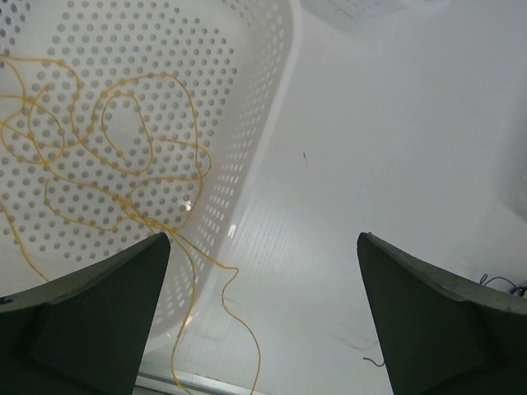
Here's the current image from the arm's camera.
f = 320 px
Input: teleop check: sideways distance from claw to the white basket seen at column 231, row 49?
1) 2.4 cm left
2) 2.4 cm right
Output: 1)
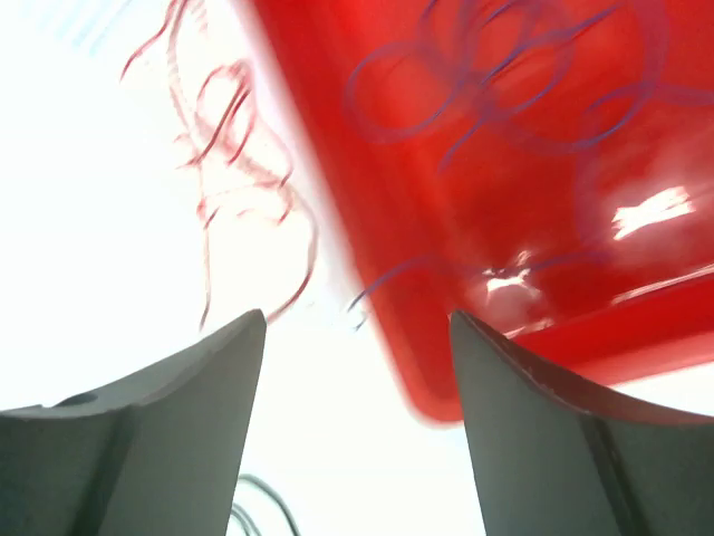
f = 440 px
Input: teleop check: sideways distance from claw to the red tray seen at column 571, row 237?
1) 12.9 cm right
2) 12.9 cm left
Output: 1)
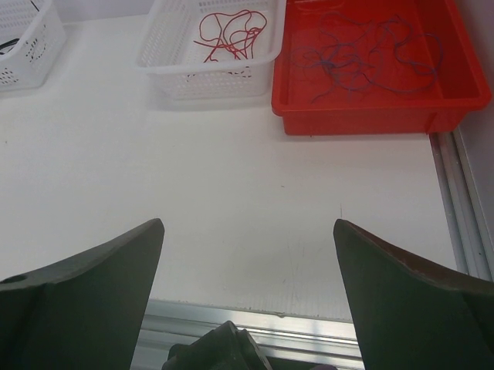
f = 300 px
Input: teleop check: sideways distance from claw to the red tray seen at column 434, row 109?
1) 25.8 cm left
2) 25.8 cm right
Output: 2)
